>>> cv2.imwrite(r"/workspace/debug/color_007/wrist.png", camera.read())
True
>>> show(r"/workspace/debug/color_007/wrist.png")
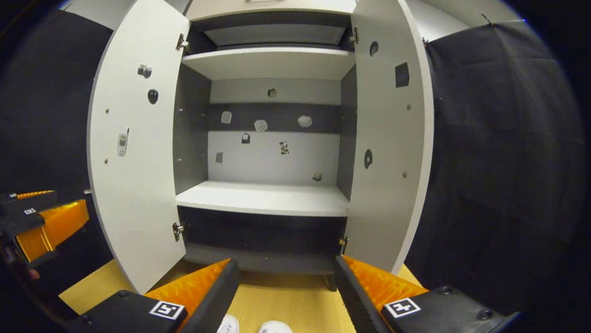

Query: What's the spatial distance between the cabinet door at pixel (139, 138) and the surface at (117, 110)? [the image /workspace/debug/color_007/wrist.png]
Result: Approximately 9.2 cm.
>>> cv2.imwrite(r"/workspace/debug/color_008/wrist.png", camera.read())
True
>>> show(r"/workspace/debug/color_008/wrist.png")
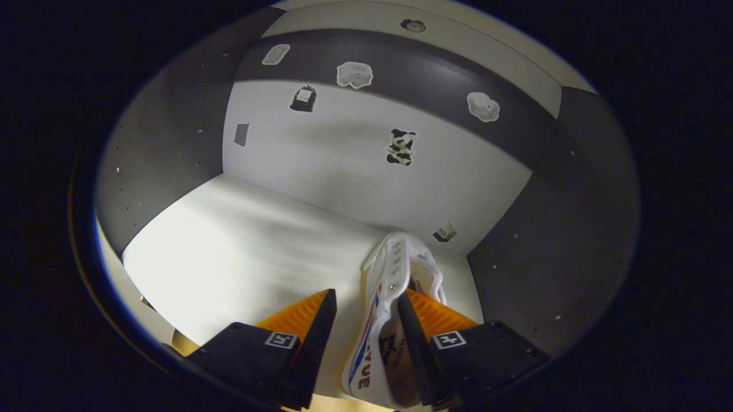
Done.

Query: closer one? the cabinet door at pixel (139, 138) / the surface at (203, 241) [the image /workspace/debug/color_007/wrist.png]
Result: The cabinet door at pixel (139, 138).
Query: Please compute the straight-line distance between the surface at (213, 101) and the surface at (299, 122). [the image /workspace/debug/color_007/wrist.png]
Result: Approximately 35.4 cm.
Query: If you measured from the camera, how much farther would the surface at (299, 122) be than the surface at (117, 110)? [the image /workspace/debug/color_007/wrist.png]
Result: Approximately 49.6 cm.
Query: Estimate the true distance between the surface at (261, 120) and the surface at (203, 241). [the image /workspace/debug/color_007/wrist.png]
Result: Approximately 53.8 cm.
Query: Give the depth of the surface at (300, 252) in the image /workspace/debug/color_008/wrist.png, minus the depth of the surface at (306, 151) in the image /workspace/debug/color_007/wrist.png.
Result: -55.2 cm.
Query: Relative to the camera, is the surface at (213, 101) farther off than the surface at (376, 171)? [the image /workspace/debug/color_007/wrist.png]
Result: Yes.
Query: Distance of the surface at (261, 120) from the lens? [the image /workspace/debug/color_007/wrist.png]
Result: Approximately 74.6 cm.
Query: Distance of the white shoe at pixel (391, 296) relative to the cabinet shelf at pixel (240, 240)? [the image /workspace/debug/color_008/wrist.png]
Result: Approximately 19.0 cm.
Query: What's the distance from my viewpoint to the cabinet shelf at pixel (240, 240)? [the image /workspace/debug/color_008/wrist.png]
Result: Approximately 18.7 cm.
